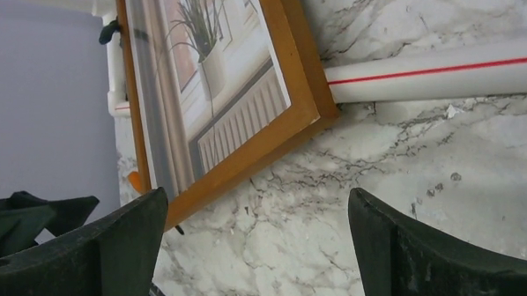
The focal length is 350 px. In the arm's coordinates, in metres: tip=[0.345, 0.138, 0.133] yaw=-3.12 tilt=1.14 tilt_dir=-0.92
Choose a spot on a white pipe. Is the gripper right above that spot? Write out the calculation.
White pipe: at (508, 67)
Spot straight below the gripper: (408, 172)
Gap right in the image ≈ 0.065 m
Gap up in the image ≈ 0.054 m
Image right, in the arm's axes = (cos(yaw), sin(yaw)) = (cos(-3.12), sin(-3.12)) = (-1.000, -0.022)
Image up, in the arm's axes = (-sin(yaw), cos(yaw)) = (0.022, -1.000)
Move = gap right × image right + gap up × image up = 0.065 × (-1.000, -0.022) + 0.054 × (0.022, -1.000) = (-0.064, -0.055) m
New position = tip + move = (0.345, 0.138) + (-0.064, -0.055) = (0.281, 0.083) m
Length of the move = √((-0.064)² + (-0.055)²) = 0.084 m
Lined up (within 0.02 m)? 0.084 ≥ 0.02, so no
